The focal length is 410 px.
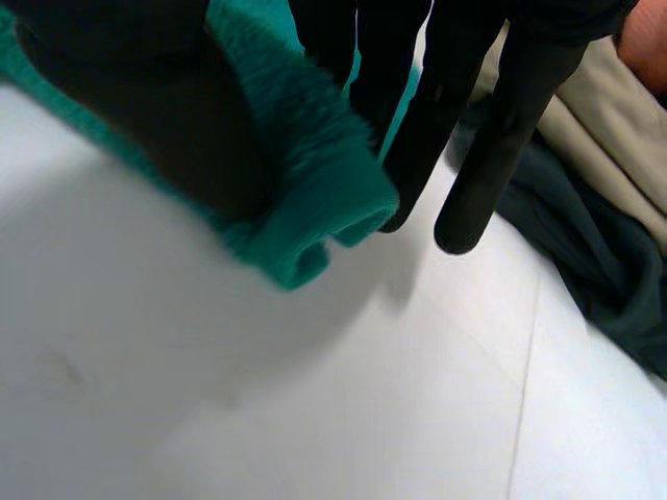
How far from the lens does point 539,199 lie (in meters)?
0.22

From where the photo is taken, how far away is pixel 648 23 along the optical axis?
0.18m

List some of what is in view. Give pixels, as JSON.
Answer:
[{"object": "towel", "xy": [313, 198]}]

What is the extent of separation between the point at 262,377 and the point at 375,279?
59mm

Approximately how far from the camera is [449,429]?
131 millimetres

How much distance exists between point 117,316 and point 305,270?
0.05m

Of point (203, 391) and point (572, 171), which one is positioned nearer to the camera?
point (203, 391)

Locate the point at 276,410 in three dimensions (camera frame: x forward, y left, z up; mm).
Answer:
(103, 13, -41)

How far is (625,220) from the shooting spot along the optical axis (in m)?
0.21

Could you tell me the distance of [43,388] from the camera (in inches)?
3.13

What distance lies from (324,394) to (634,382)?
207mm

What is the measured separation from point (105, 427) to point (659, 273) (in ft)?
0.81

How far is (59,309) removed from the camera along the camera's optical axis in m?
0.09

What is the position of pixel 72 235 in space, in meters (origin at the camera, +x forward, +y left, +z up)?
(0.097, 0.062, 0.003)

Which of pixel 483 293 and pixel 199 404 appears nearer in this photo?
pixel 199 404

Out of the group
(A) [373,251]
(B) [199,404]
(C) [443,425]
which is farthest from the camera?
(A) [373,251]

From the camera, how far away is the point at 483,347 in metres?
0.16

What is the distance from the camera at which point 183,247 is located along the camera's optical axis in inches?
4.43
